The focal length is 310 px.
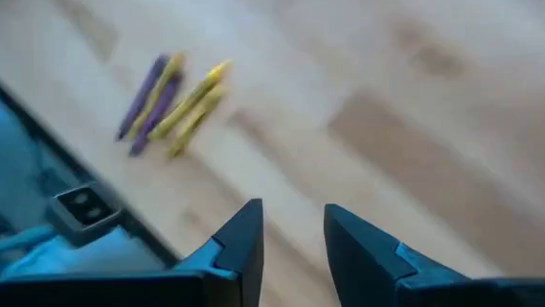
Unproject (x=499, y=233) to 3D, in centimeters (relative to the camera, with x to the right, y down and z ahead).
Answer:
(15.1, 5.3, 20.4)

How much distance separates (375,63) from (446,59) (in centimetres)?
4.3

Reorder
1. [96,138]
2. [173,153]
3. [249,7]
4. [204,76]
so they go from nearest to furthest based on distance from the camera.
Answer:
1. [249,7]
2. [204,76]
3. [173,153]
4. [96,138]

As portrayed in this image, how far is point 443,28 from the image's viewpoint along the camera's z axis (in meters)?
0.20

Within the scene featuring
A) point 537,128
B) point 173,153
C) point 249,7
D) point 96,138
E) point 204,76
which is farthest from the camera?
point 96,138

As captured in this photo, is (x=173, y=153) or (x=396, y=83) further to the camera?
(x=173, y=153)

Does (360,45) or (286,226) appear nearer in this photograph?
(360,45)

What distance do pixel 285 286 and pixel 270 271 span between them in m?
0.02

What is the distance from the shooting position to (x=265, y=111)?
0.24 metres

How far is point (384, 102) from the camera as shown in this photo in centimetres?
21.3

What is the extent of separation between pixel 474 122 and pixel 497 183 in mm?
43

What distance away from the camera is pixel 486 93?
0.19 m

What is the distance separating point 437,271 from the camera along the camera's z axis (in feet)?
0.20

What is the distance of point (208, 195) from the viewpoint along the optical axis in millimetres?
272

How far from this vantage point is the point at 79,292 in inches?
1.39

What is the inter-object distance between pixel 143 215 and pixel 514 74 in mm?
313

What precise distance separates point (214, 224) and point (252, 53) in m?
0.15

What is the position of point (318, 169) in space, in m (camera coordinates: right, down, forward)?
(0.035, 0.012, 0.236)

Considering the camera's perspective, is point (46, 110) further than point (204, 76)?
Yes

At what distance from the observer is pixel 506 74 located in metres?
0.19

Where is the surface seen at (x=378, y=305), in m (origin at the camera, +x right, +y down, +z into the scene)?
(0.023, 0.033, 0.066)

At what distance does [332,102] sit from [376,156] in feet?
0.16

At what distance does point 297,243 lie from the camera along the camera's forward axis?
252 millimetres
